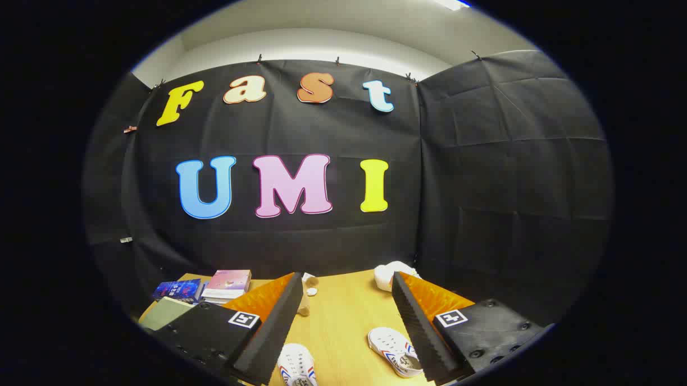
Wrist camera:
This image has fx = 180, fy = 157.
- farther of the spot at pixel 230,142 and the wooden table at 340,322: spot at pixel 230,142
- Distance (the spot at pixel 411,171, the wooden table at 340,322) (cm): 93.5
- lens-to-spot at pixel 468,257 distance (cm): 74.2
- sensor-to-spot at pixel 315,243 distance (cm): 84.8
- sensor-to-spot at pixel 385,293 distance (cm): 58.7
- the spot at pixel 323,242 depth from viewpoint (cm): 86.0
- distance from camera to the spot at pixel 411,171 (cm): 102.2
